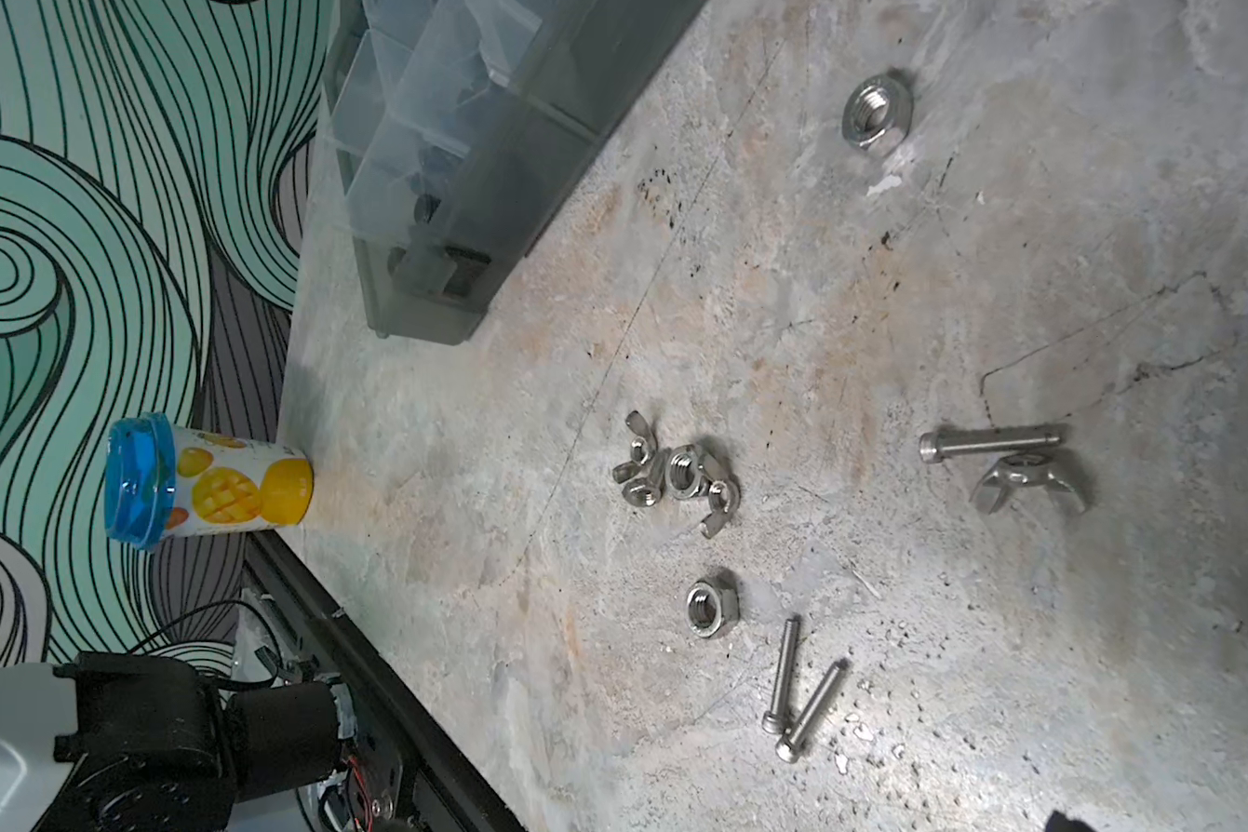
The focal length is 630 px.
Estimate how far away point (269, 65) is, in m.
0.57
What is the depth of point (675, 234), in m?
0.26
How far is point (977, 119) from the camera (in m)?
0.18
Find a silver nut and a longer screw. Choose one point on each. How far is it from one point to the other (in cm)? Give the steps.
Silver nut: pixel (877, 114), depth ≈ 19.5 cm
Longer screw: pixel (796, 737), depth ≈ 20.3 cm
Difference in the image plane ≈ 18.5 cm
Depth difference = 20.3 - 19.5 = 0.8 cm
Straight-line distance = √(difference in the image plane² + depth difference²) = √(18.5² + 0.8²) = 18.5 cm
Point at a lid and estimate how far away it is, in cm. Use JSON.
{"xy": [138, 454], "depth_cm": 44.4}
